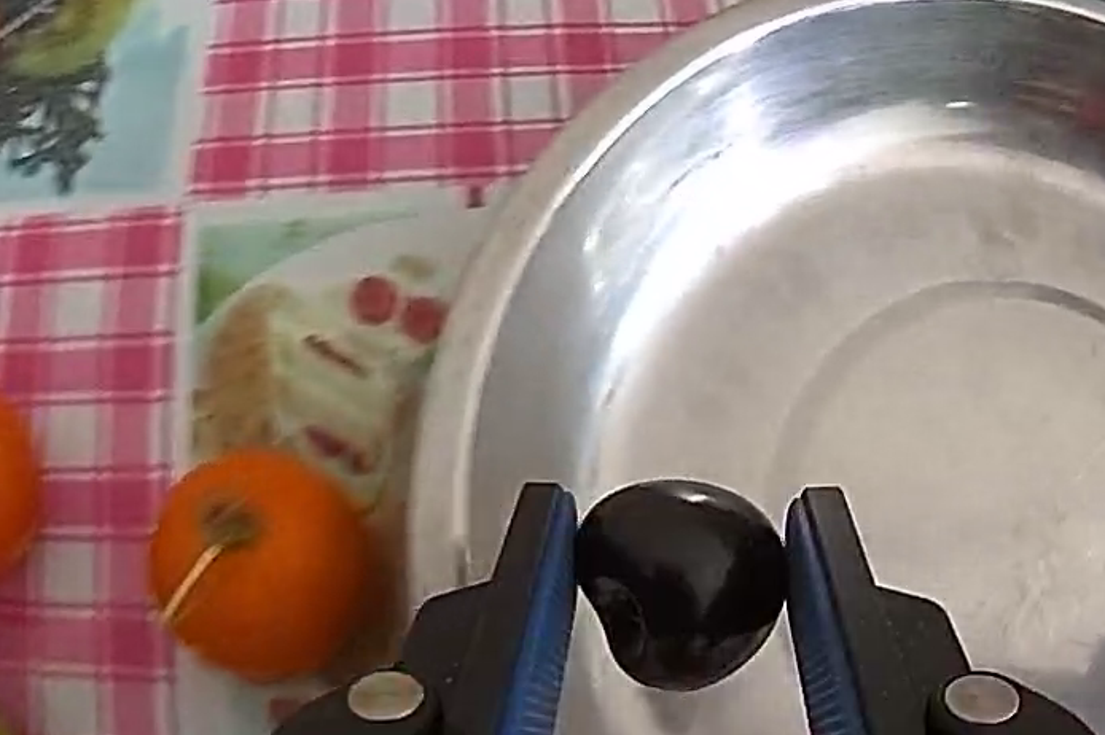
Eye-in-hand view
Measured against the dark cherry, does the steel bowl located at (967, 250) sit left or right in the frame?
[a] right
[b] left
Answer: a
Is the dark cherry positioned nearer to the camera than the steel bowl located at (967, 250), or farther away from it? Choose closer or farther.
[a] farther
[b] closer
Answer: b
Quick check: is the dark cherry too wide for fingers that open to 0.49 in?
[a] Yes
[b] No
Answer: a
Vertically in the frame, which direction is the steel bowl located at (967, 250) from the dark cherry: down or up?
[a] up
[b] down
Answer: a
